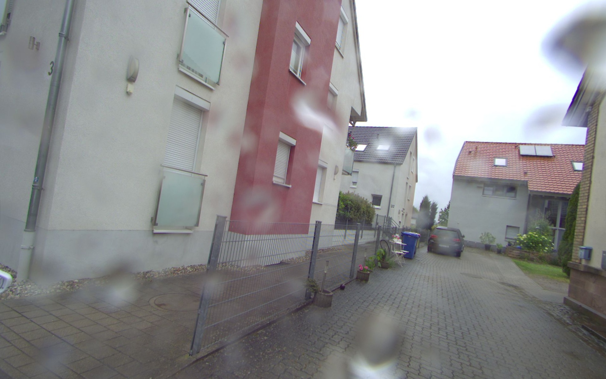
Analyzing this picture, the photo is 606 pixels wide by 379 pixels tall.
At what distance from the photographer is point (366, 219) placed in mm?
18392

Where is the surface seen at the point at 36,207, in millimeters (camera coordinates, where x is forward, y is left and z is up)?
(4144, 3566, -126)

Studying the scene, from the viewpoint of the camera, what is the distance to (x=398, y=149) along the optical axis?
2682 centimetres

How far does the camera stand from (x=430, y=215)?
35.1m

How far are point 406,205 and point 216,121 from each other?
84.5ft

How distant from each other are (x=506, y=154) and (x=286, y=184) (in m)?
27.4

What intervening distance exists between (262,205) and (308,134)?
2866 mm

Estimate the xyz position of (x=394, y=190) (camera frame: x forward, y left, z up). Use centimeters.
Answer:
(2496, -723, 54)

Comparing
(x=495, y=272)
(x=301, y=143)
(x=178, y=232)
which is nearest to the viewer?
(x=178, y=232)

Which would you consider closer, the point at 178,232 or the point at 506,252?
the point at 178,232

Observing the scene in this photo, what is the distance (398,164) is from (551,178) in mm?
11733

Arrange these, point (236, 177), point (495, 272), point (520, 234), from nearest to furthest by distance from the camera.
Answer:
point (236, 177)
point (495, 272)
point (520, 234)

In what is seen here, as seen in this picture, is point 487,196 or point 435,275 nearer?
point 435,275

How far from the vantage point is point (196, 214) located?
634 centimetres

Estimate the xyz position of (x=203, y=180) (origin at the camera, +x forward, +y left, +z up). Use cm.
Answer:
(640, 208, 35)

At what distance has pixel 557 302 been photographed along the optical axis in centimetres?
879

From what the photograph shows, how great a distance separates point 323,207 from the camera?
1220 centimetres

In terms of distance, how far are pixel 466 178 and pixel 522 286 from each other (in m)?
17.1

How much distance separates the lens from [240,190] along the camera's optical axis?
731cm

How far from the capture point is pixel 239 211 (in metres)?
7.25

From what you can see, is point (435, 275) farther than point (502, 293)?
Yes

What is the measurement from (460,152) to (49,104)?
3214 centimetres

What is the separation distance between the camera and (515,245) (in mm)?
20435
